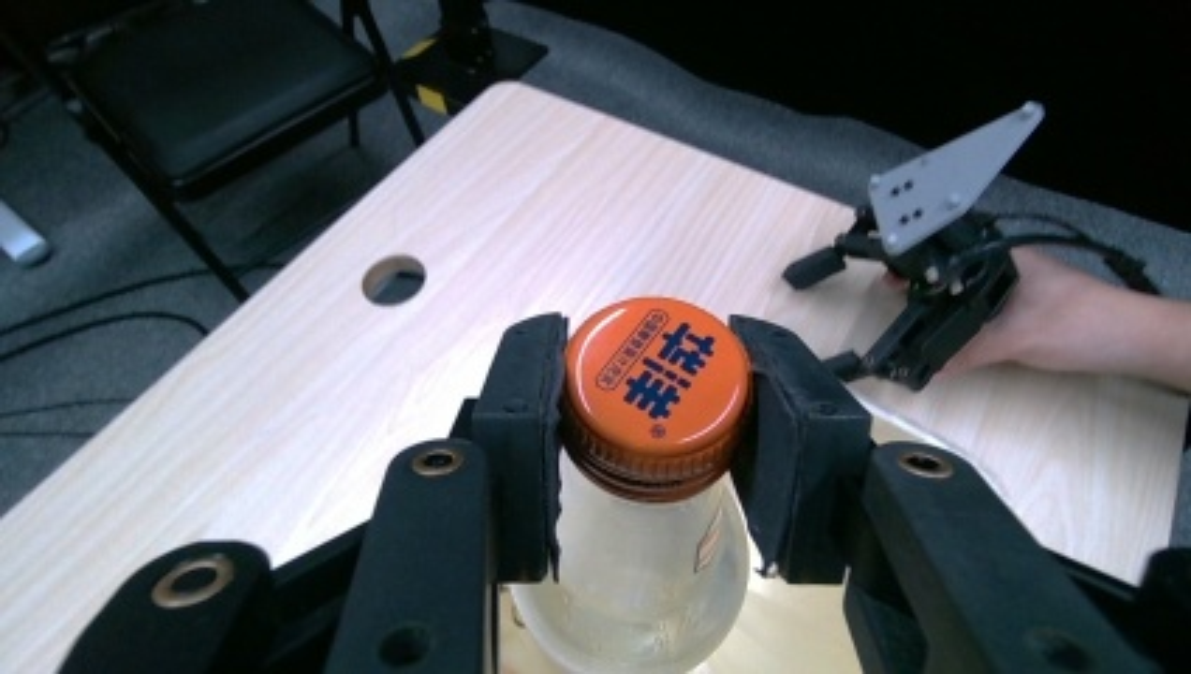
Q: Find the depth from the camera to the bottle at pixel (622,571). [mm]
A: 107 mm
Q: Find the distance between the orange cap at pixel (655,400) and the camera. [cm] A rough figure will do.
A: 9 cm
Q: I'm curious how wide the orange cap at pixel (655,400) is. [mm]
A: 26 mm
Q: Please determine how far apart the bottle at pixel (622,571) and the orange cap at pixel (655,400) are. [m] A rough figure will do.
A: 0.04 m
